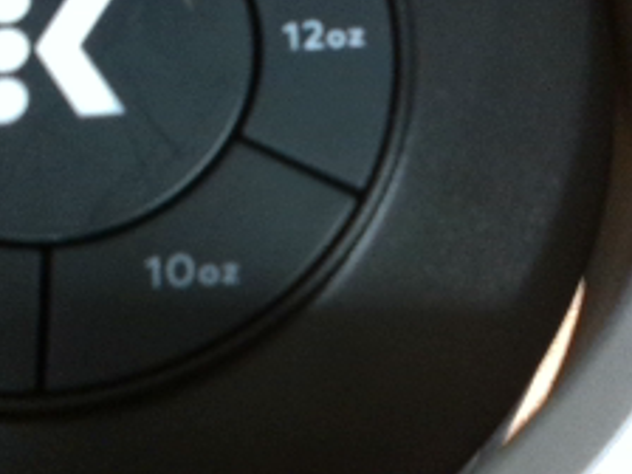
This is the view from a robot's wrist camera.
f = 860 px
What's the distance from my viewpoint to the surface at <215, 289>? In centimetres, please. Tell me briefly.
Measured from the camera, the surface at <215, 289> is 8.1 cm away.
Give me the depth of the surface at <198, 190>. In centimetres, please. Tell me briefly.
The depth of the surface at <198, 190> is 8.3 cm.
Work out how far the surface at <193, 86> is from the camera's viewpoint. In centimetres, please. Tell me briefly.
The distance between the lens and the surface at <193, 86> is 8.5 cm.
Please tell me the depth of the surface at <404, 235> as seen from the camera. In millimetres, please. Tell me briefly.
The depth of the surface at <404, 235> is 83 mm.
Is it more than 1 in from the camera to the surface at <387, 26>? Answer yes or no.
yes
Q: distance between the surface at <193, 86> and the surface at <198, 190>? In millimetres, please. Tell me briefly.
As the crow flies, the surface at <193, 86> to the surface at <198, 190> is 11 mm.
